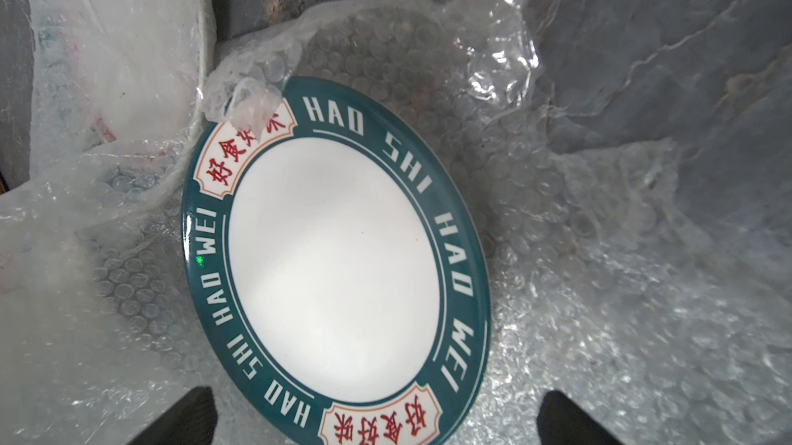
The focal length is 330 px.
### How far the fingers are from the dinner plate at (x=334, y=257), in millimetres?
103

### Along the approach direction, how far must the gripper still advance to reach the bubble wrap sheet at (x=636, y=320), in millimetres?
38

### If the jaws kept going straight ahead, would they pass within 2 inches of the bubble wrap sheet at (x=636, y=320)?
nope

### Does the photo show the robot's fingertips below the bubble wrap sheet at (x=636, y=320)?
yep

